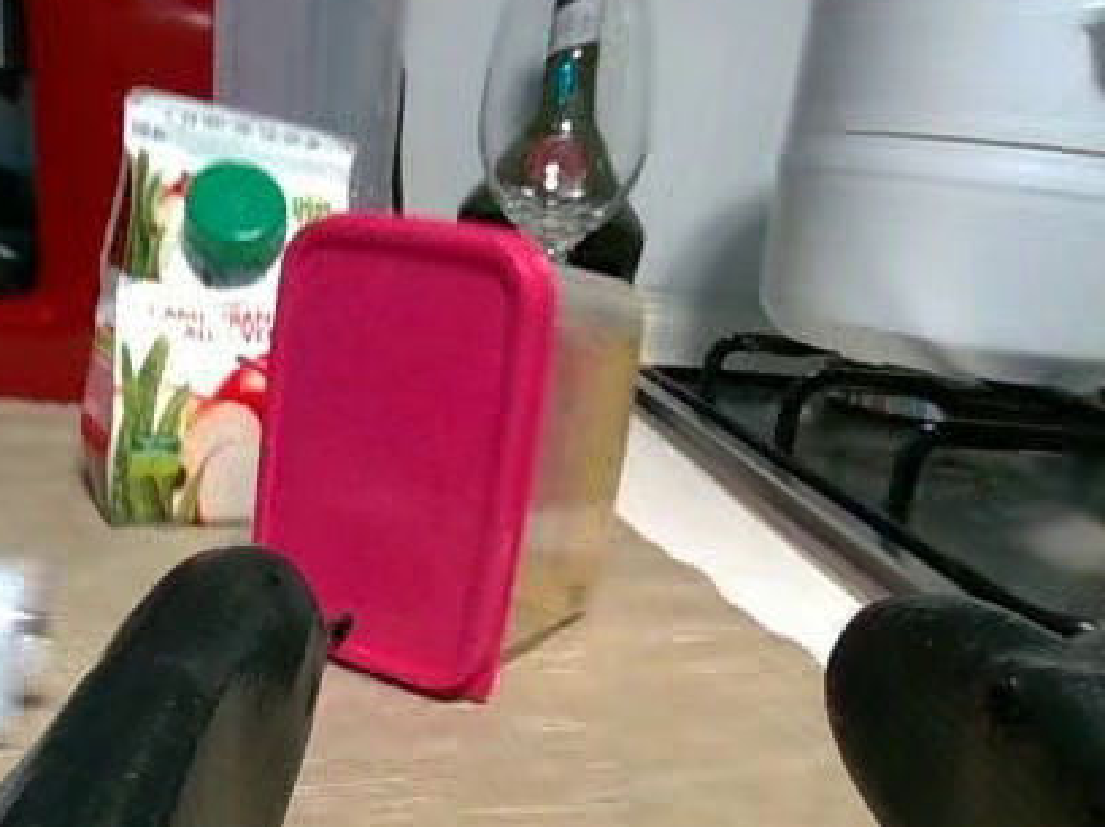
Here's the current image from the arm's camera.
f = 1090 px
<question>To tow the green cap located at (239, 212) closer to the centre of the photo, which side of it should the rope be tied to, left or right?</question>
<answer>Right</answer>
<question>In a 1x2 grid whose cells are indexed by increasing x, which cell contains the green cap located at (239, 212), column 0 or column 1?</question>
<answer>Column 0</answer>
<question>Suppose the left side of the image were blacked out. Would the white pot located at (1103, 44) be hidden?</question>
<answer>No</answer>
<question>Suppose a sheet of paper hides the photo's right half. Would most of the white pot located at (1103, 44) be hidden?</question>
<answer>Yes</answer>
